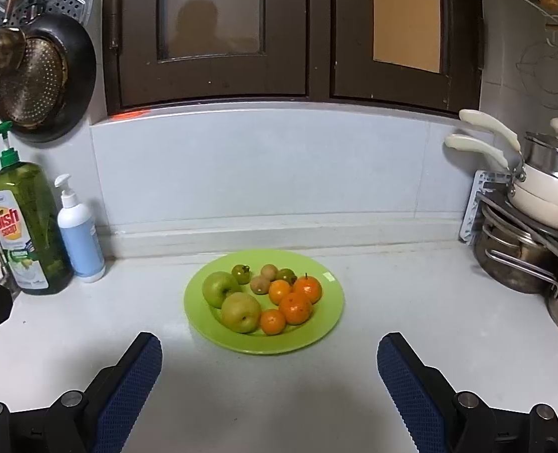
Query: The spot at (244, 448) — depth? Measure in centimetres.
Result: around 23.8 centimeters
Query: Find which of the lime green plate at (325, 299) and the yellow-green pear at (241, 312) lies farther from the camera.
Result: the lime green plate
Query: does the green apple at (219, 288) sit closer to the lens than the spot at (221, 47) does
(Y/N)
Result: Y
Query: So is the spot at (357, 120) further from the camera than 30 centimeters, would you say? (Y/N)
Result: Y
